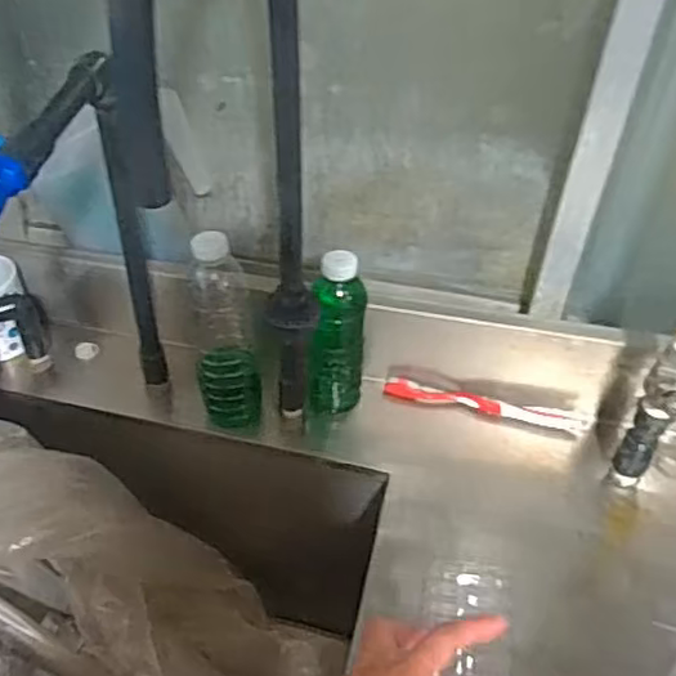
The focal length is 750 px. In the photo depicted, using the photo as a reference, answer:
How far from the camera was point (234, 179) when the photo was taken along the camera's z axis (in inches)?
33.72

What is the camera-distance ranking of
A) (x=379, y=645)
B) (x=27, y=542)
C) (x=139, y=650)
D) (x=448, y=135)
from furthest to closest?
(x=448, y=135)
(x=139, y=650)
(x=27, y=542)
(x=379, y=645)

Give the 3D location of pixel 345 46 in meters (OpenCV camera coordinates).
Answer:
(0.004, -0.281, 0.741)

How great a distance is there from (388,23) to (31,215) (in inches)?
20.80

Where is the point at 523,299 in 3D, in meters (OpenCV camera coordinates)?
(0.194, -0.041, 0.856)

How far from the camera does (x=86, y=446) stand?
0.89m

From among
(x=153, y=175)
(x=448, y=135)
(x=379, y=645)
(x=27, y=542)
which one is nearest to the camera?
(x=153, y=175)

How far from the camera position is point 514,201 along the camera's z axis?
31.37 inches

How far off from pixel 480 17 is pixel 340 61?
0.13 metres

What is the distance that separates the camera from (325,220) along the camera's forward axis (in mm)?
865

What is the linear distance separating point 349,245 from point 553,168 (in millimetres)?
228

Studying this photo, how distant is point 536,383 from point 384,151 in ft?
0.92

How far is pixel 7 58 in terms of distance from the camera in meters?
0.80

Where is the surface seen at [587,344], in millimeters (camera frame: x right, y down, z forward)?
(225, 6, 746)

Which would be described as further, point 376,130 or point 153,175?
point 376,130

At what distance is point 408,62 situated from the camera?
73.9 centimetres

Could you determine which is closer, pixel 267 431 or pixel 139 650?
pixel 139 650

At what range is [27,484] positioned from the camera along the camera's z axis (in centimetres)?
53.8

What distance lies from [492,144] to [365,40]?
6.31 inches

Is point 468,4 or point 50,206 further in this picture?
point 50,206

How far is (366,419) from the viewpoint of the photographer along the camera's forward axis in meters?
0.80

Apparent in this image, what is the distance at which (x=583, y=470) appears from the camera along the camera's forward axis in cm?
78.5
